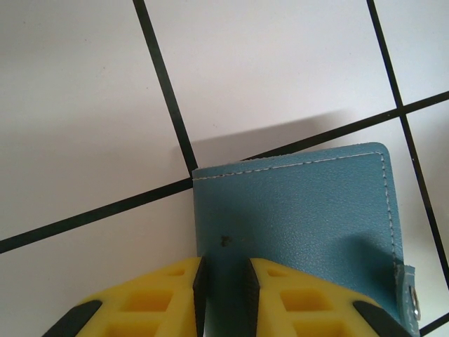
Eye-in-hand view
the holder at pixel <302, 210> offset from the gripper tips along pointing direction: 8 mm.
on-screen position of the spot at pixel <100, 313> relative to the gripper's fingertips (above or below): Below.
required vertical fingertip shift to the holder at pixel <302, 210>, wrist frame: Up 19 mm.
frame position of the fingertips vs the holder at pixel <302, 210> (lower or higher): Lower.
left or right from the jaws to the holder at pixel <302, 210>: Right.
